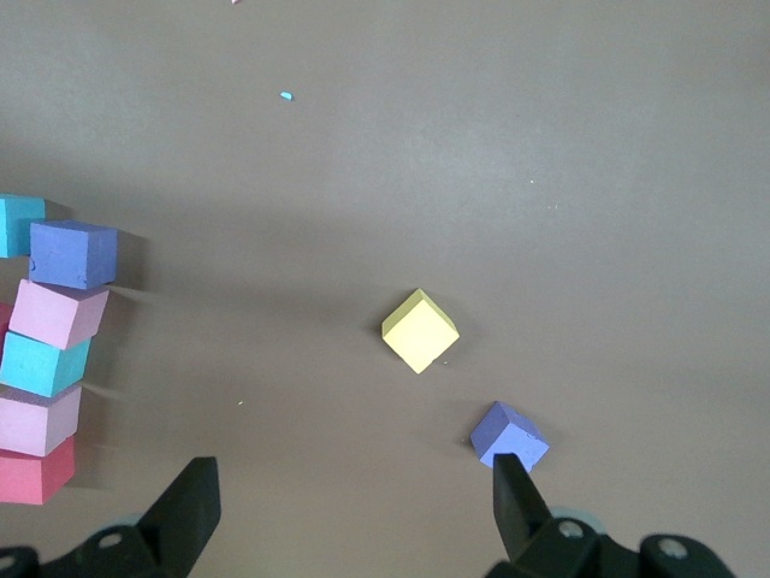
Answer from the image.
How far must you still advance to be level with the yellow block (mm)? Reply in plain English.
Projected onto the approach axis, the distance from the fingertips to the yellow block comes to 337 mm.
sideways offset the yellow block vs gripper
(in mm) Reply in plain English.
Seen from the wrist camera, the yellow block is offset from the fingertips by 47 mm right.
